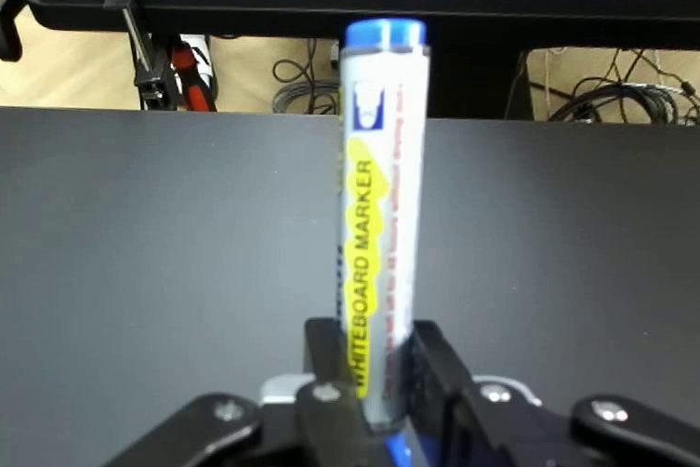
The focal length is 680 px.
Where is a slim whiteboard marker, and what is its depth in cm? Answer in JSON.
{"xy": [382, 229], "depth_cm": 14.8}
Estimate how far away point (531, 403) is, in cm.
12.6
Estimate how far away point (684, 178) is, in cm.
40.0
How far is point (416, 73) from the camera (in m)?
0.139
